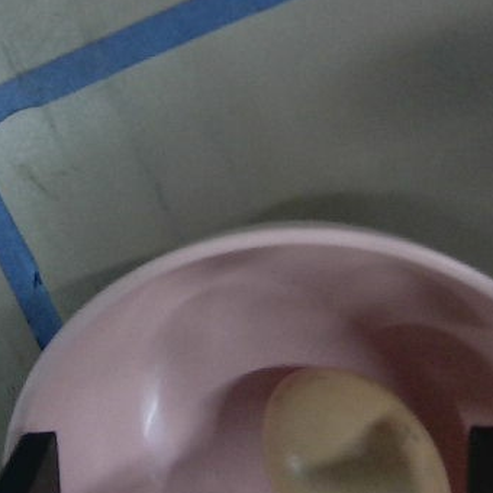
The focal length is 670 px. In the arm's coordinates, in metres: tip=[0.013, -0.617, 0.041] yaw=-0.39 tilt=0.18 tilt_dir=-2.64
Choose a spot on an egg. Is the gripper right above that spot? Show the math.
Egg: pixel (357, 458)
Where the gripper would land: (261, 377)
Gap right in the picture ≈ 0.024 m
Gap up in the picture ≈ -0.006 m
Picture right, in the arm's axes = (cos(yaw), sin(yaw)) = (cos(-0.39), sin(-0.39)) = (0.925, -0.380)
Picture up, in the arm's axes = (-sin(yaw), cos(yaw)) = (0.380, 0.925)
Move = gap right · picture right + gap up · picture up = 0.024 · (0.925, -0.380) + (-0.006) · (0.380, 0.925) = (0.020, -0.015) m
Target = tip + move = (0.013, -0.617) + (0.020, -0.015) = (0.033, -0.632) m
Distance to move = √(0.020² + (-0.015)²) = 0.025 m
Lined up (within 0.02 m)? 0.025 ≥ 0.02, so no
